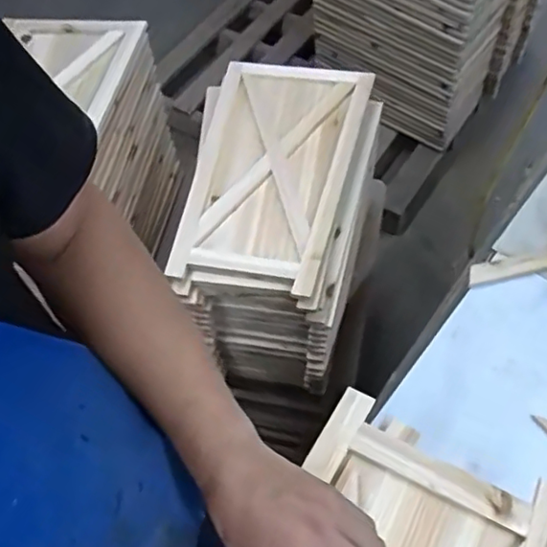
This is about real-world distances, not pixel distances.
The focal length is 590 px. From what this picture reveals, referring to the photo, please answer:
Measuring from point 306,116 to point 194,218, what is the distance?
275 millimetres

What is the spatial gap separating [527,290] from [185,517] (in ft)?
1.86

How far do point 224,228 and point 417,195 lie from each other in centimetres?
106.9

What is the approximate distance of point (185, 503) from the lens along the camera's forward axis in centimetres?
43.8

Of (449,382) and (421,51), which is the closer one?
(449,382)

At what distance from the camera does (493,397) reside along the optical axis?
732 millimetres

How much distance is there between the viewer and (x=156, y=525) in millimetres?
384

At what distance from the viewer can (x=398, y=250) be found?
1790 mm

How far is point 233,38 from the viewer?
206.4cm

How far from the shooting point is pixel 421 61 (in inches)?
58.86

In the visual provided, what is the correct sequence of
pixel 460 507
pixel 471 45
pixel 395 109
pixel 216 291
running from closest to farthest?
pixel 460 507, pixel 216 291, pixel 471 45, pixel 395 109

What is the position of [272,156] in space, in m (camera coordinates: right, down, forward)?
(-0.001, -0.183, 0.931)

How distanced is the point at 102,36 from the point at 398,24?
790 mm

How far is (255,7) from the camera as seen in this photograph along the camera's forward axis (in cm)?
212.5

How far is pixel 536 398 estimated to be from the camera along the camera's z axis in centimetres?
71.8

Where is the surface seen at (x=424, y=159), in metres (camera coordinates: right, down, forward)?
(0.438, -0.330, 1.716)

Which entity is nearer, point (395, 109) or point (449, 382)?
point (449, 382)

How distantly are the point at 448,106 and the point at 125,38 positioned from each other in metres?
0.86

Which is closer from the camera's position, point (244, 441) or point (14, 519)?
point (14, 519)

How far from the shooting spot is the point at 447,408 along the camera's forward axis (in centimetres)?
73.9

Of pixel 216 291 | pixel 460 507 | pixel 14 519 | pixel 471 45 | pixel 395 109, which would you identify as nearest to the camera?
pixel 14 519

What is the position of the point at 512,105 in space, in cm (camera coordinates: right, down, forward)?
(69.1, -48.6, 172.0)

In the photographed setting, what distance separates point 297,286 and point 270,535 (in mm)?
425
